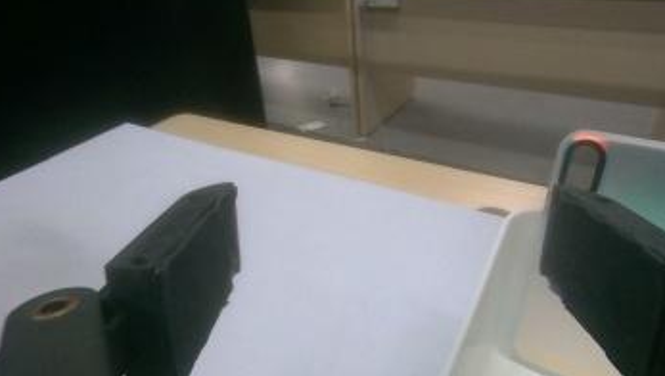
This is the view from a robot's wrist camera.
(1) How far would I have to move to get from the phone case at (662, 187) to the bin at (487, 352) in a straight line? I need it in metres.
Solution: approx. 0.137 m
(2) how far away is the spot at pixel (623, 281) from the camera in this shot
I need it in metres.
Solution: approx. 0.073 m
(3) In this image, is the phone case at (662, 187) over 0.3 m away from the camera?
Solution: nope
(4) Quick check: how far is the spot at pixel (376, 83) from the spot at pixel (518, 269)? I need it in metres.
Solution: approx. 1.753 m
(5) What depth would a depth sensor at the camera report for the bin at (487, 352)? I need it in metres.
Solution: approx. 0.258 m
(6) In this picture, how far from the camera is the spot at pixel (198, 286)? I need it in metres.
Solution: approx. 0.077 m
